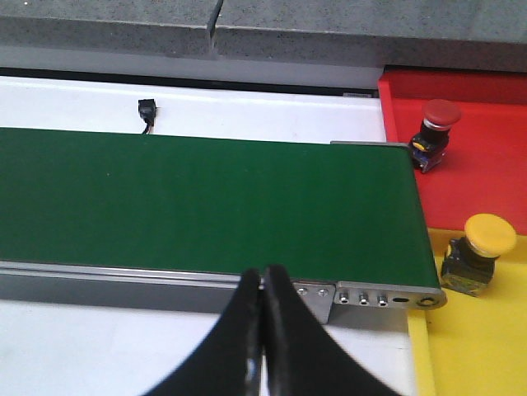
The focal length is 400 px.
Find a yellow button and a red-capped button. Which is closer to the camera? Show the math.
Yellow button: at (491, 234), depth ≈ 31.8 cm
Red-capped button: at (440, 111), depth ≈ 41.5 cm
Compare the depths: 31.8 < 41.5
Closer: yellow button
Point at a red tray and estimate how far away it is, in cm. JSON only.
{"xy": [480, 176], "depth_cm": 45.8}
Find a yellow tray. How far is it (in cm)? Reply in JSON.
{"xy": [469, 342], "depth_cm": 33.9}
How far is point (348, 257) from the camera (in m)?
0.32
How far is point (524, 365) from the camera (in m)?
0.33
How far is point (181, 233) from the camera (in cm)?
33.2
